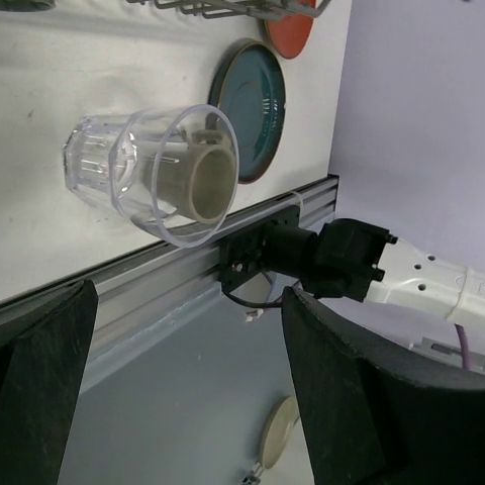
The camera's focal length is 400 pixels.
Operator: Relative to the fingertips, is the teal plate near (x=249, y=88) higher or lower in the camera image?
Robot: higher
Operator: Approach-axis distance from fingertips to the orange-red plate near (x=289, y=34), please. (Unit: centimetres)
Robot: 37.5 centimetres
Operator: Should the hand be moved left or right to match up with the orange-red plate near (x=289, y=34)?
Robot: right
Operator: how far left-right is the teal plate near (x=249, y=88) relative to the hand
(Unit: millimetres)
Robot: 48 millimetres right
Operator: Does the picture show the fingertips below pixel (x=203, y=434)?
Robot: no
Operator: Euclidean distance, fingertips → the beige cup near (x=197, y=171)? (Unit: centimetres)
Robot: 16.2 centimetres
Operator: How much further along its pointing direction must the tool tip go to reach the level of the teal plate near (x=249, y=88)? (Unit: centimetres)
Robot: 30.0 centimetres
